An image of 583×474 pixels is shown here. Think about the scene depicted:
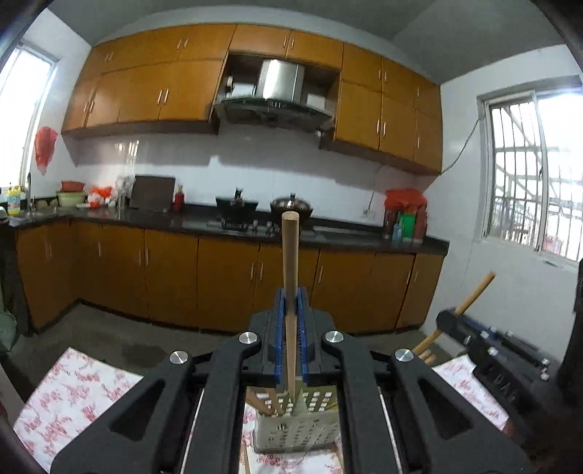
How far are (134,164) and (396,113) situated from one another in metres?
2.37

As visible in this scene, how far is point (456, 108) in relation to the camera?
1413 millimetres

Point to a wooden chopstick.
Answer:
(290,263)

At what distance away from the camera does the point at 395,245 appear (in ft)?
5.40

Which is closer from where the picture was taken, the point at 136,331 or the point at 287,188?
the point at 136,331

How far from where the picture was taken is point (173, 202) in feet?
5.64

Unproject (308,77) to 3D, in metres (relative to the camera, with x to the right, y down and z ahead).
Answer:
(0.158, -1.398, 1.617)

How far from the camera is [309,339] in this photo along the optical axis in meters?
0.08

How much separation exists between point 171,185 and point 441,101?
8.889ft

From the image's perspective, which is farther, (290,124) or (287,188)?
(287,188)

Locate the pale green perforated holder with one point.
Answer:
(299,430)

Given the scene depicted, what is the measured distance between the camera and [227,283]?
1374mm

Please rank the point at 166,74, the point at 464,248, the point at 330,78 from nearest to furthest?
the point at 166,74 < the point at 464,248 < the point at 330,78

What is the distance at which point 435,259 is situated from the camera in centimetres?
162.0

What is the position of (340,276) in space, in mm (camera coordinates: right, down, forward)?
(338, 269, 1493)

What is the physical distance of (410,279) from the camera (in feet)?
5.25

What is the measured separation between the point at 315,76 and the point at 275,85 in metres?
0.42

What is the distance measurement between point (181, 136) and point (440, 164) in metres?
2.38

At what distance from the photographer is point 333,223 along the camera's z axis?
2.00m
